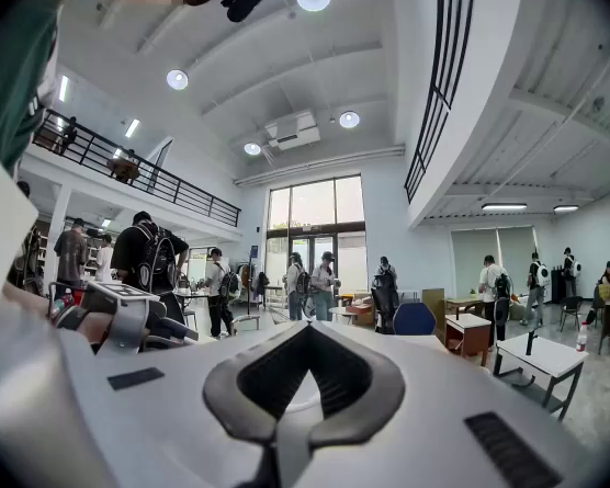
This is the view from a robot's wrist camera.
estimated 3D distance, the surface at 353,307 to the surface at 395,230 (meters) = 3.03
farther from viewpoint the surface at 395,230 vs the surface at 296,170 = surface at 296,170
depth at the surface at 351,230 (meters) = 4.79
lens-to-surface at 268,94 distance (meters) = 3.60
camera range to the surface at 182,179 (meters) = 4.06
